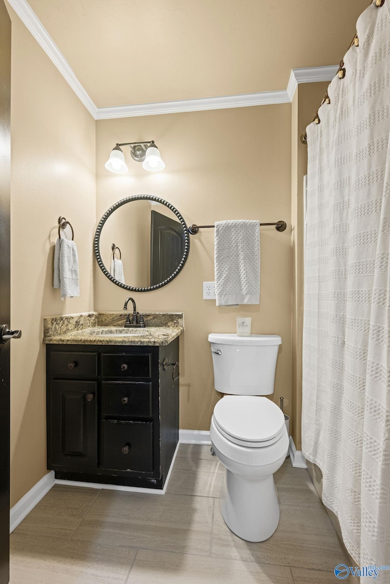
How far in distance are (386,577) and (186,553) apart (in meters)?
0.78

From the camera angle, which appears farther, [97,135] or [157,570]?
[97,135]

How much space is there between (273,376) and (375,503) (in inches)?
40.2

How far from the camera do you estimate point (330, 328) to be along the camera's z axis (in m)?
1.14

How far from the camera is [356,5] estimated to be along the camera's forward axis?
132cm

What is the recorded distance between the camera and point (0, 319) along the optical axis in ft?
2.87

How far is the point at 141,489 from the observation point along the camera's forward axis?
1.50 m

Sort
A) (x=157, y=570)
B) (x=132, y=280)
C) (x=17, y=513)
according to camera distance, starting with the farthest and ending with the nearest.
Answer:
(x=132, y=280), (x=17, y=513), (x=157, y=570)

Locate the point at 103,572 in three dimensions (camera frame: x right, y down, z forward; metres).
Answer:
(-0.35, 1.09, 1.07)

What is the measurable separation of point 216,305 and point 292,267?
59cm

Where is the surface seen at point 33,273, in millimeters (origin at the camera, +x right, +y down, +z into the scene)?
(-834, -96, 1414)

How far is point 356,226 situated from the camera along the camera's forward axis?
0.92 meters

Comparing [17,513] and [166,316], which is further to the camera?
[166,316]

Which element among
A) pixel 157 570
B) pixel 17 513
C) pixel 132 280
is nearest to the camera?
pixel 157 570

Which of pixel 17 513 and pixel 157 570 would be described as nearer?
pixel 157 570

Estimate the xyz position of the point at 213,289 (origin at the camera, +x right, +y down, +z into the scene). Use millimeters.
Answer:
(131, -15, 1938)

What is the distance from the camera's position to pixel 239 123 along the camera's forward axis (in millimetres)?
1944

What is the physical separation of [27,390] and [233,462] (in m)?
1.05

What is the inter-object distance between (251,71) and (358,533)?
2.29 meters

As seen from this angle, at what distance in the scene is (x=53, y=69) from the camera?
5.19 feet

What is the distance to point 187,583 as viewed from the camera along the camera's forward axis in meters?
1.03

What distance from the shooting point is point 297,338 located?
172 cm

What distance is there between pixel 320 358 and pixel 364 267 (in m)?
0.56
